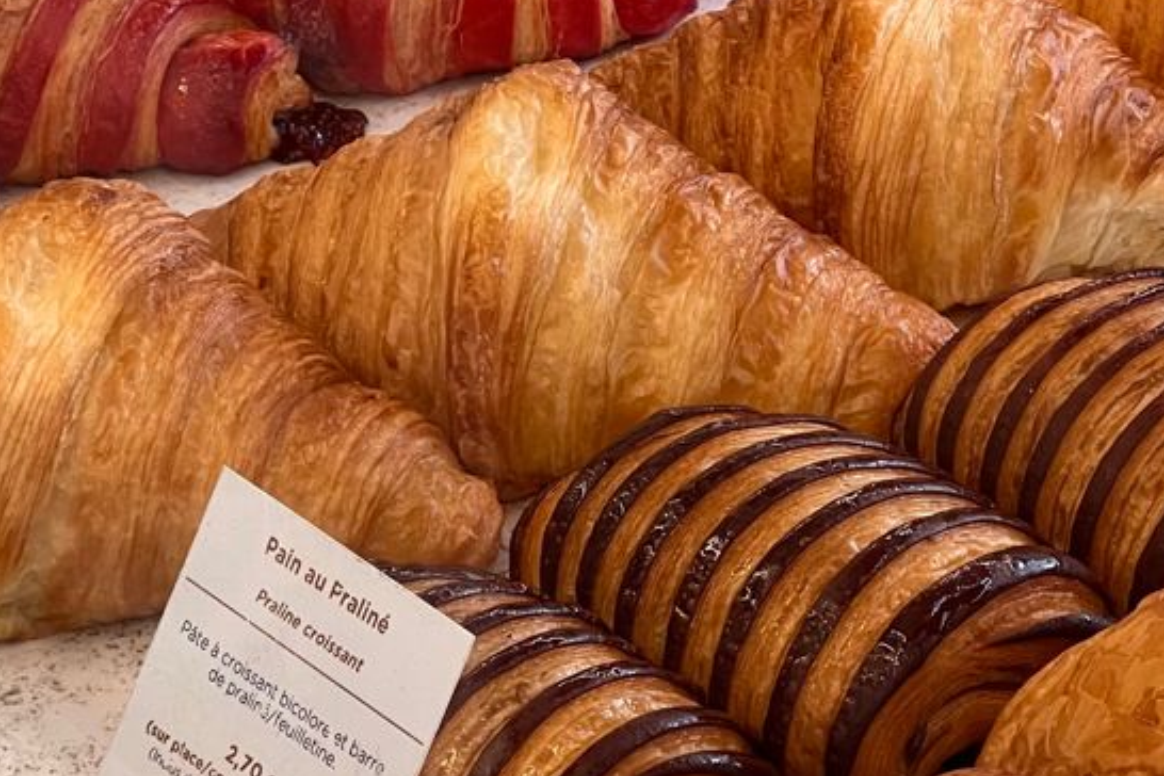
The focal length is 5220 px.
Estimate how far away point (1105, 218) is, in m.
1.035
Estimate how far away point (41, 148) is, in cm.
106.2
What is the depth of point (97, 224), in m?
0.963
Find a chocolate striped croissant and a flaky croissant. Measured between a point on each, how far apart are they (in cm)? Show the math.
Chocolate striped croissant: at (809, 589), depth ≈ 87.9 cm
Flaky croissant: at (566, 282), depth ≈ 96.5 cm
Offset in the image plane ≈ 6.6 cm
Depth offset = 96.5 - 87.9 = 8.6 cm
Distance = sqrt(offset in the image plane^2 + depth offset^2) = sqrt(6.6^2 + 8.6^2) = 10.8 cm
